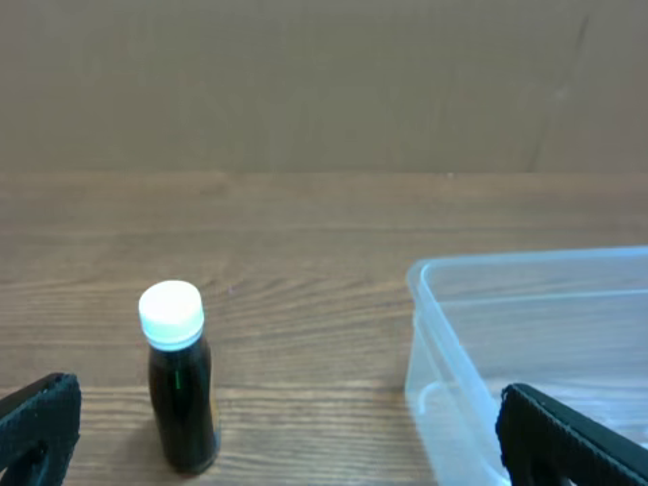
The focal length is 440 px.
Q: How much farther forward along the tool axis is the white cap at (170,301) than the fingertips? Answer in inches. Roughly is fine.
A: 4 inches
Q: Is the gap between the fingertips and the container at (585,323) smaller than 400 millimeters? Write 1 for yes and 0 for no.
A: 1
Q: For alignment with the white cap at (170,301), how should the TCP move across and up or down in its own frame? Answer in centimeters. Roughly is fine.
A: 5 centimeters left / 4 centimeters down
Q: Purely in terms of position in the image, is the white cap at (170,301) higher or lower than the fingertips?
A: higher
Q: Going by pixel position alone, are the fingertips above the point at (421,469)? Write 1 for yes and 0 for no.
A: 1
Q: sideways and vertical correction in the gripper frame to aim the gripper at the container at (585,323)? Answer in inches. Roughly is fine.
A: 8 inches right / 4 inches down
